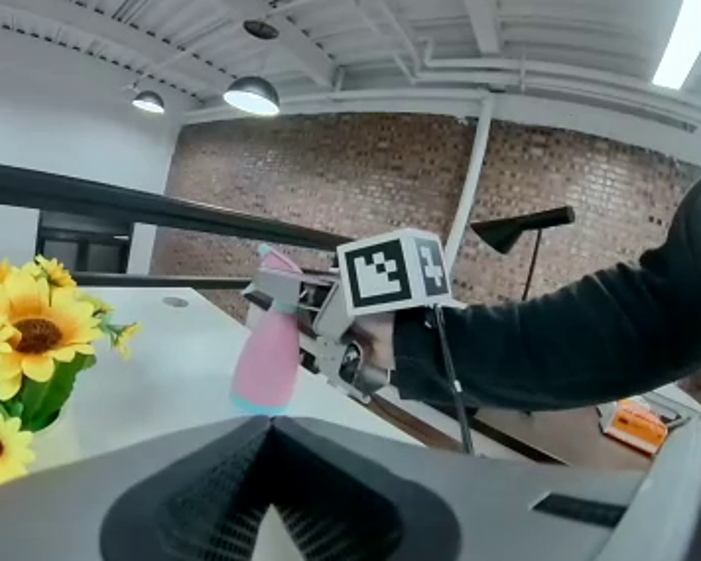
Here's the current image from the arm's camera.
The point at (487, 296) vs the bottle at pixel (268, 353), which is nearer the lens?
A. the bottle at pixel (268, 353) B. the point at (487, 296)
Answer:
A
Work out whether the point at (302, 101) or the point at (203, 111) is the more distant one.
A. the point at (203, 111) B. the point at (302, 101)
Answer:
A
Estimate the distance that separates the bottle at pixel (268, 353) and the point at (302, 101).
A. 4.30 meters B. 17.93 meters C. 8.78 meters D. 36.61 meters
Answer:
A
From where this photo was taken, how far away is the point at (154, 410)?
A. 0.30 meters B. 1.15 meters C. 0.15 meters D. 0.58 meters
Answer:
A
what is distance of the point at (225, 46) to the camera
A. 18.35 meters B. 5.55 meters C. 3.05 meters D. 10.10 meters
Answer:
C
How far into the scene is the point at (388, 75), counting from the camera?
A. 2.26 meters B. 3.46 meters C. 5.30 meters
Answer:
B
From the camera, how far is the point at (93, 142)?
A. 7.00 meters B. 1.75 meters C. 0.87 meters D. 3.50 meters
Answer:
D
